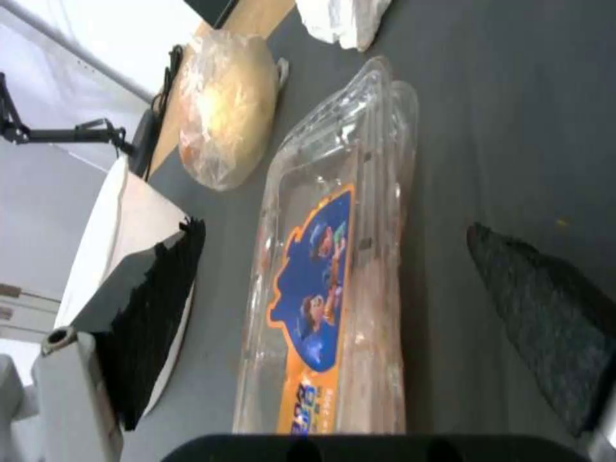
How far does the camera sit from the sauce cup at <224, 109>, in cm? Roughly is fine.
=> 26 cm.
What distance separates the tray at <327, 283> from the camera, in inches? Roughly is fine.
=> 6 in.
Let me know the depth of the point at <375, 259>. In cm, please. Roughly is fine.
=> 13 cm.
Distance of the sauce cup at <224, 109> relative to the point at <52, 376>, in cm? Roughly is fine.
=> 22 cm.
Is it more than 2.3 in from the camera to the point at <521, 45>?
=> Yes.
